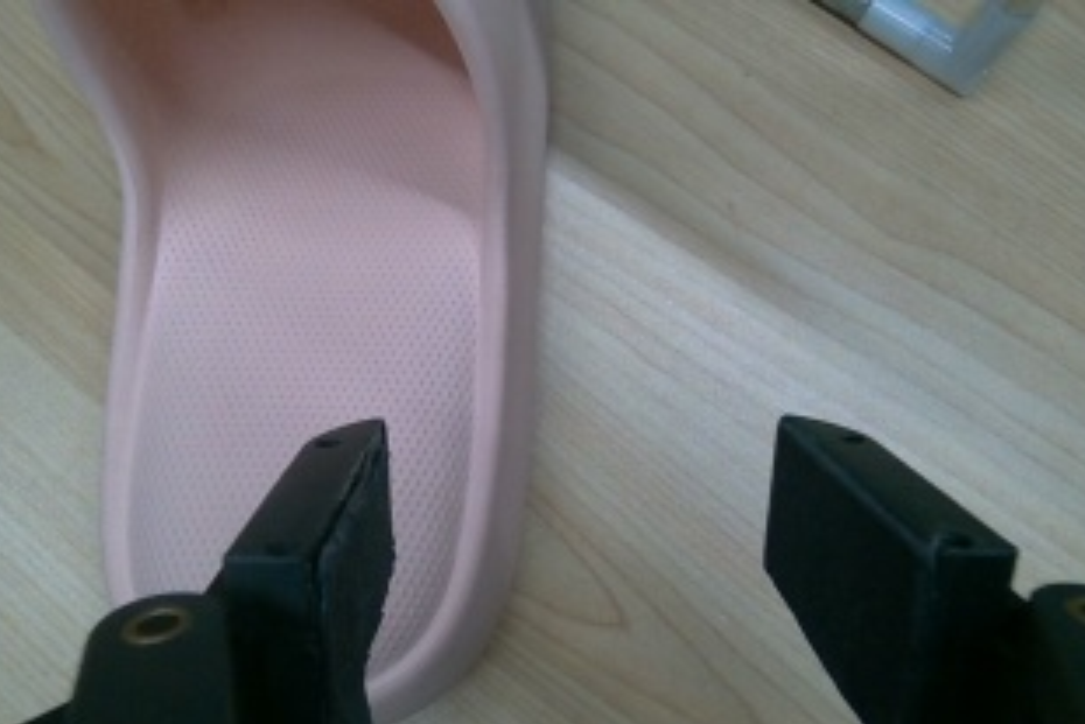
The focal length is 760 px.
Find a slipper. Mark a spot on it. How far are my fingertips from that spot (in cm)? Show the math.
Where the fingertips would meet: at (580, 463), depth ≈ 11.2 cm
Slipper: at (323, 124), depth ≈ 17.7 cm
Forward = object depth − fingertip depth = 17.7 − 11.2 = 6.5 cm
Right of the fingertips ≈ -5.5 cm
Down from the fingertips ≈ -7.6 cm
Distance = √(forward² + right² + down²) = √(6.5² + (-5.5)² + (-7.6)²) = 11.4 cm
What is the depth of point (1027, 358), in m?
0.189
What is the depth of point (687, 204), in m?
0.198
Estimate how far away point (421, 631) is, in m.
0.146
